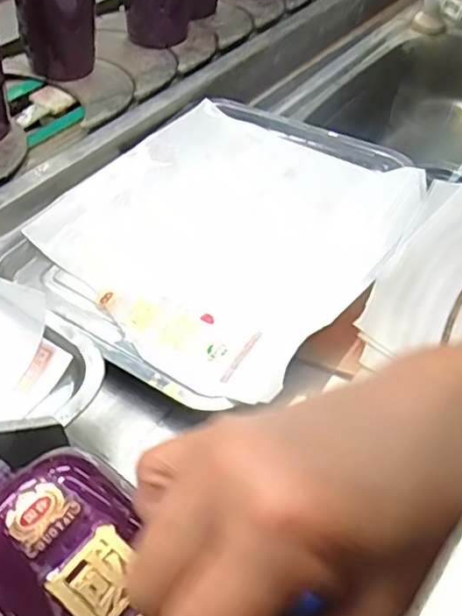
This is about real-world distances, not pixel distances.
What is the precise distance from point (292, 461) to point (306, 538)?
0.021 metres

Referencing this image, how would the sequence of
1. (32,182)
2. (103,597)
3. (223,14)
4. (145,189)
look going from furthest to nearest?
(223,14) → (145,189) → (32,182) → (103,597)

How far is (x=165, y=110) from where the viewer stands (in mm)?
632

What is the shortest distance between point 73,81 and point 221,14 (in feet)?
0.846

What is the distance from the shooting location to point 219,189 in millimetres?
590

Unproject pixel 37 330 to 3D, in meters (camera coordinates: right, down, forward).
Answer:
(-0.126, 0.015, 0.383)

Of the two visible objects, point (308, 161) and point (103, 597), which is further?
point (308, 161)

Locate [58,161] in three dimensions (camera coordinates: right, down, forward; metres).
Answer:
(-0.164, -0.139, 0.561)

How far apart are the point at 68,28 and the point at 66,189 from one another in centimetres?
22.1

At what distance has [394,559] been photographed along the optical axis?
0.162 metres

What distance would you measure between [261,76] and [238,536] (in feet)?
2.306

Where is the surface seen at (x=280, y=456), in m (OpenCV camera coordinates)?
(0.014, 0.041, 0.169)

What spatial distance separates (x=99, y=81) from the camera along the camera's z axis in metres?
0.684

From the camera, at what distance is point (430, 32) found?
876mm

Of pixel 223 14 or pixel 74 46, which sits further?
pixel 223 14

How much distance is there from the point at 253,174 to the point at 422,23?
466 mm

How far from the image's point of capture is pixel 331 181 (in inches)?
23.35

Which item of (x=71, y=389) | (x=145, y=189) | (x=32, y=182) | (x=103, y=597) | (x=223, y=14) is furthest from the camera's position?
(x=223, y=14)

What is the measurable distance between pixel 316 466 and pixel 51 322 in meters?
0.257

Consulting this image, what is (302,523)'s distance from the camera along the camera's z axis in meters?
0.154

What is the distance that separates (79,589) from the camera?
20.5 centimetres

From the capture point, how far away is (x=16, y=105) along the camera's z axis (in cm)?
66.3

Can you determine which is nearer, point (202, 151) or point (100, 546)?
point (100, 546)
